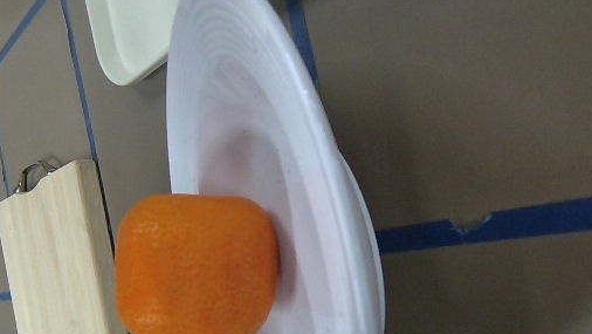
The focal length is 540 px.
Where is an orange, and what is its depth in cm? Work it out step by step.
Location: (195, 254)
Edges: (117, 274), (276, 274)
Size in the image = 276 - 117 = 159 px
True size ≈ 6.3 cm
Distance from the camera = focal length * true size / size in the image = 540 * 6.3 / 159 = 21.4 cm
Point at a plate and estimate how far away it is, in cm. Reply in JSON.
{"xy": [250, 134], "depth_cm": 22.2}
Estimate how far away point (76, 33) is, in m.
0.410
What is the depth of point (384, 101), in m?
0.208
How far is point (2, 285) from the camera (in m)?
0.635
